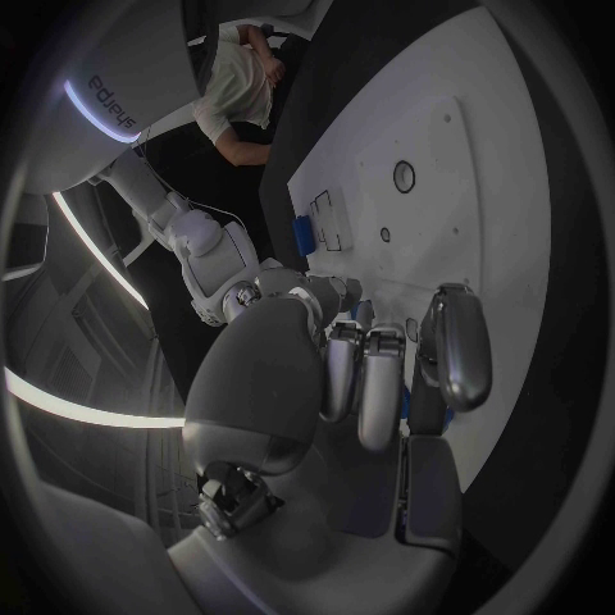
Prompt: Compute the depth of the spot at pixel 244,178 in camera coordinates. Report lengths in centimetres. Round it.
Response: 91 centimetres

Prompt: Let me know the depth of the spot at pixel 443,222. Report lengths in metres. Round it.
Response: 0.10 metres

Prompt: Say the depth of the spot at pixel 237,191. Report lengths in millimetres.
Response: 910 millimetres

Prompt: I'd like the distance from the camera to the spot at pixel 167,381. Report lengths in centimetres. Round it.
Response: 197 centimetres

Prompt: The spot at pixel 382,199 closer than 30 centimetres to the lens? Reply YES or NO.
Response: YES

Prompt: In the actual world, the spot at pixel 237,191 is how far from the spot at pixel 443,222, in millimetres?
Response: 1114 millimetres

